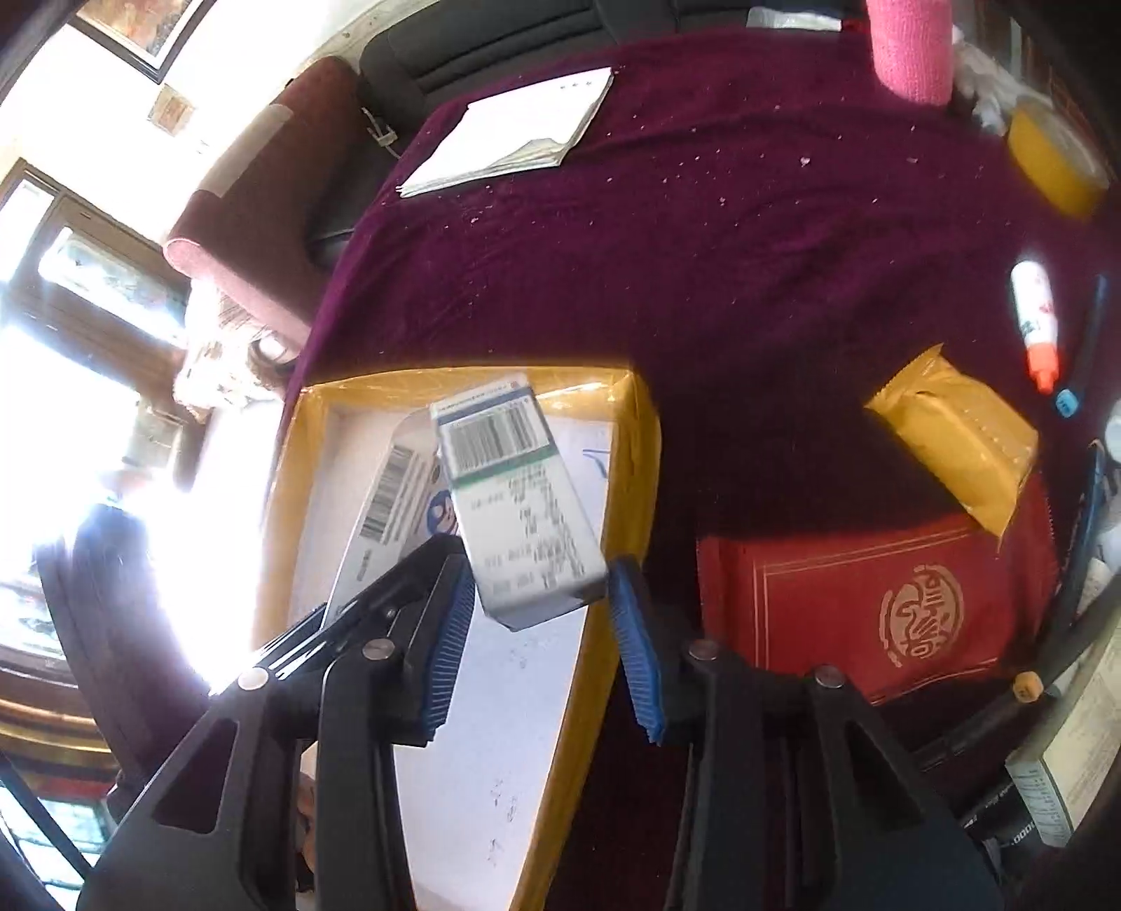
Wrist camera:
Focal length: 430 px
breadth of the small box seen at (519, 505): 3.4 cm
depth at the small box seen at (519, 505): 12.1 cm
